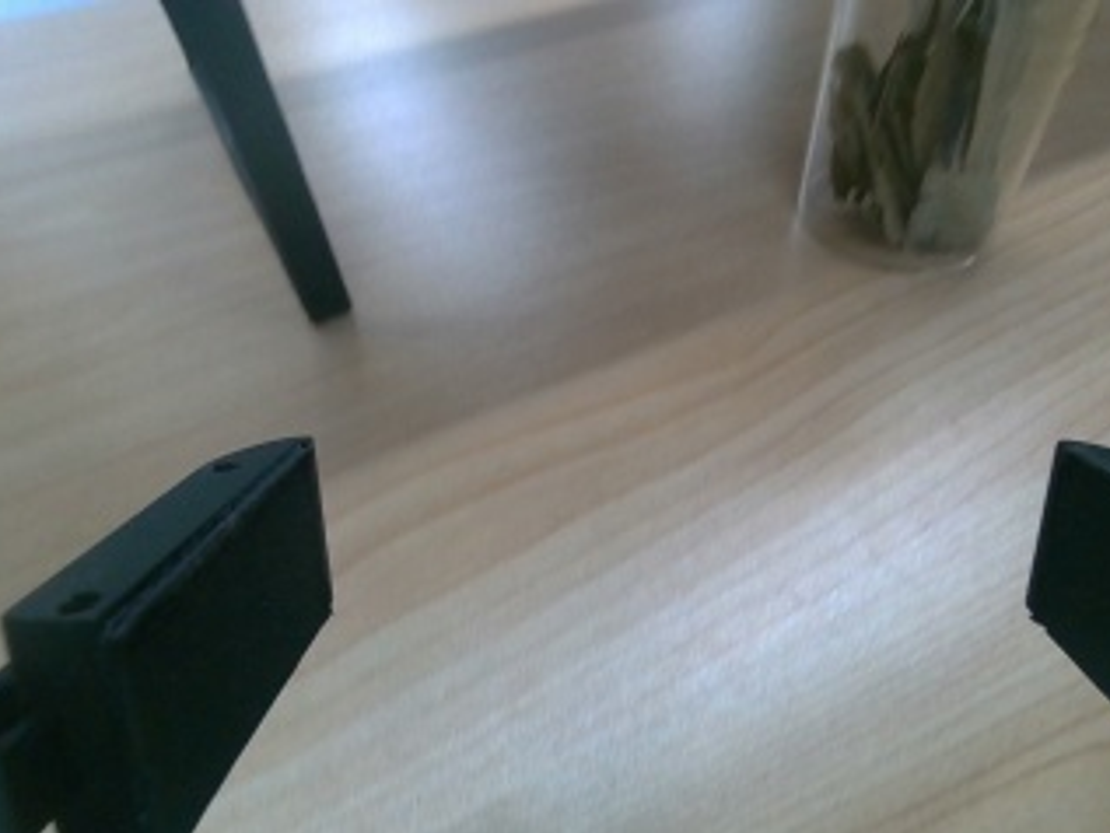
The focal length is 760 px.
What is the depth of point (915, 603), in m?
0.163
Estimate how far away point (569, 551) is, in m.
0.173
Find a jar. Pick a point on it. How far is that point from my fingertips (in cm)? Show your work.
Where the fingertips would meet: at (677, 470), depth ≈ 11.4 cm
Jar: at (943, 68), depth ≈ 19.0 cm
Forward = object depth - fingertip depth = 19.0 - 11.4 = 7.6 cm
Right of the fingertips ≈ 7.4 cm
Down from the fingertips ≈ -9.6 cm
Distance = √(forward² + right² + down²) = √(7.6² + 7.4² + (-9.6)²) = 14.3 cm
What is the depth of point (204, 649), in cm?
6.4
